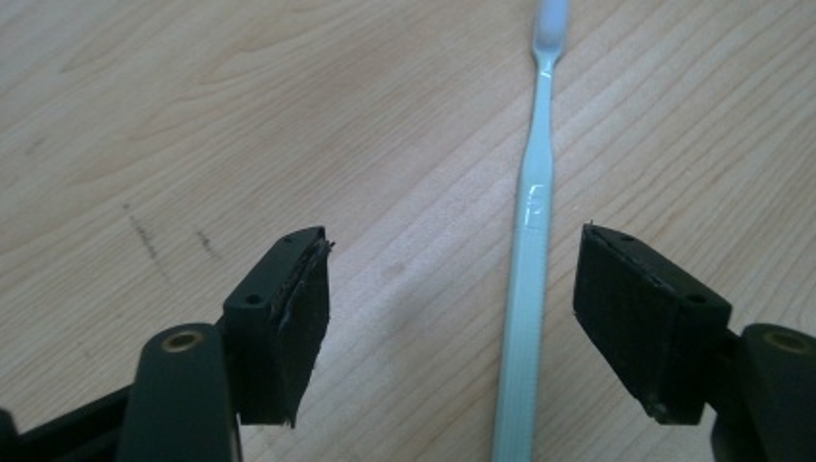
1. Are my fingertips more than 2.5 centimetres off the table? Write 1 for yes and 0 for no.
1
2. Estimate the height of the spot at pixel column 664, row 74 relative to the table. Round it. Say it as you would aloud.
zero centimetres
